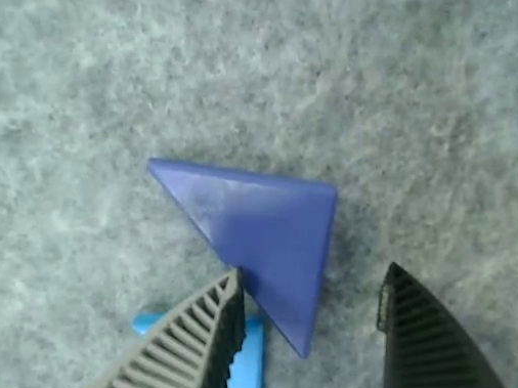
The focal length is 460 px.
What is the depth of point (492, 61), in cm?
10.8
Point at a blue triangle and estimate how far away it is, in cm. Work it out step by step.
Location: (266, 223)
Endpoints: (224, 261), (320, 182)
Size in the image = √((320 - 224)² + (261 - 182)²) = 124 px
Real size ≈ 2.9 cm
Distance from the camera = focal length · real size / size in the image = 460 · 2.9 / 124 = 10.8 cm
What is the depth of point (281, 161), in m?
0.11
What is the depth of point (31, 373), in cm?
11.9
